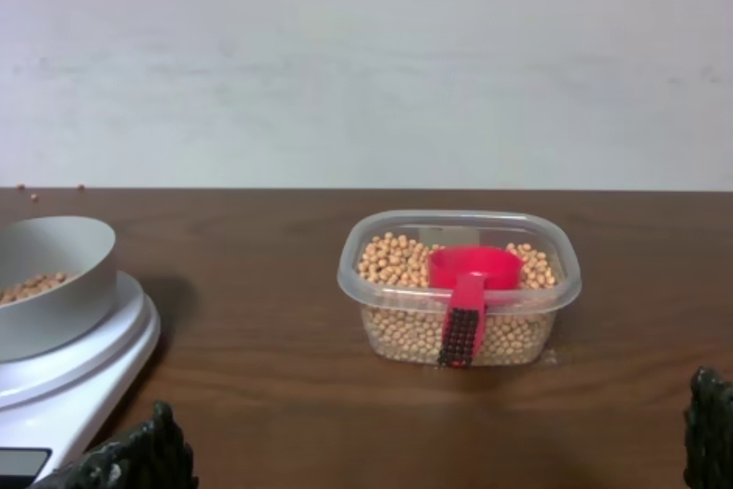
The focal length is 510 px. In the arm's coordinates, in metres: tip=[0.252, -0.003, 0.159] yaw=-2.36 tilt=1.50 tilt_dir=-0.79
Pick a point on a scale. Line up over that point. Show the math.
Scale: at (17, 411)
Where the gripper would land: below the picture
Gap right in the picture ≈ -0.229 m
Gap up in the picture ≈ 0.144 m
Picture right, in the arm's axes = (cos(yaw), sin(yaw)) = (cos(-2.36), sin(-2.36)) = (-0.710, -0.704)
Picture up, in the arm's axes = (-sin(yaw), cos(yaw)) = (0.704, -0.710)
Move = gap right * picture right + gap up * picture up = -0.229 * (-0.710, -0.704) + 0.144 * (0.704, -0.710) = (0.264, 0.059) m
New position = tip + move = (0.252, -0.003) + (0.264, 0.059) = (0.516, 0.056) m
Length of the move = sqrt(0.264^2 + 0.059^2) = 0.271 m
Lined up before moving (within 0.02 m)? 0.271 >= 0.02, so no
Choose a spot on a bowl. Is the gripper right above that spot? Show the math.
Bowl: at (53, 245)
Where the gripper would land: below the picture
Gap right in the picture ≈ -0.267 m
Gap up in the picture ≈ 0.259 m
Picture right, in the arm's axes = (cos(yaw), sin(yaw)) = (cos(-2.36), sin(-2.36)) = (-0.710, -0.704)
Picture up, in the arm's axes = (-sin(yaw), cos(yaw)) = (0.704, -0.710)
Move = gap right * picture right + gap up * picture up = -0.267 * (-0.710, -0.704) + 0.259 * (0.704, -0.710) = (0.372, 0.004) m
New position = tip + move = (0.252, -0.003) + (0.372, 0.004) = (0.624, 0.001) m
Length of the move = sqrt(0.372^2 + 0.004^2) = 0.372 m
Lined up (within 0.02 m)? 0.372 >= 0.02, so no
